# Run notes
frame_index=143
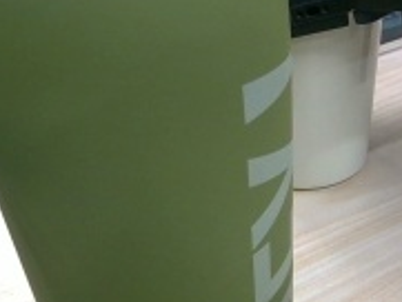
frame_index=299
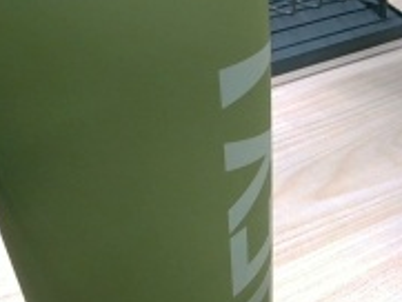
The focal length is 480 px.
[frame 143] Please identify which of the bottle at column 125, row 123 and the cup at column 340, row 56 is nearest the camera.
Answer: the bottle
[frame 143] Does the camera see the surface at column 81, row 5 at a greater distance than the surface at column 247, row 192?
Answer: No
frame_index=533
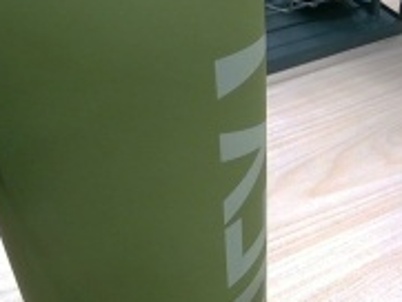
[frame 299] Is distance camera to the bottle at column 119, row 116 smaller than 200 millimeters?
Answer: Yes
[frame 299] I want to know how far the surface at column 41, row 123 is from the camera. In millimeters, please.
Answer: The depth is 81 millimeters.
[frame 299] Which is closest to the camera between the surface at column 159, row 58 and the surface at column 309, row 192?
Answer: Pretty sure it's the surface at column 159, row 58.
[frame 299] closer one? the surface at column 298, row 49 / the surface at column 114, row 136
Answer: The surface at column 114, row 136, it seems.
